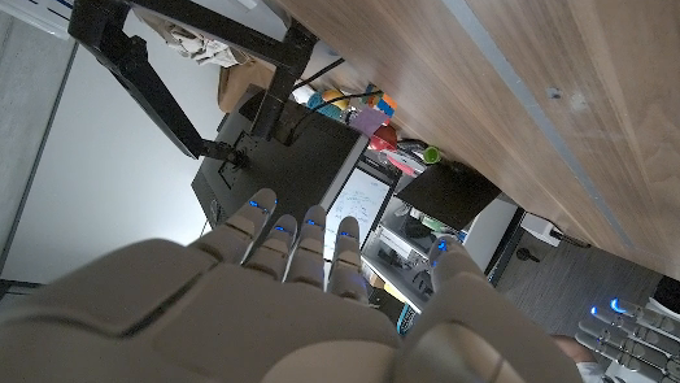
- What is the distance between the camera and the surface at 423,11?
[a] 0.76 m
[b] 1.33 m
[c] 0.25 m
[d] 0.43 m
- c
- Camera-to-surface at 661,210 range?
[a] 0.24 m
[b] 0.16 m
[c] 0.50 m
[d] 0.35 m
- d
- How far back is the surface at 136,172 relative to the surface at 181,21, as seen by the camera?
[a] 1.47 m
[b] 5.36 m
[c] 2.81 m
[d] 10.25 m
- a
- distance camera the surface at 392,204
[a] 8.03 m
[b] 4.63 m
[c] 2.67 m
- c
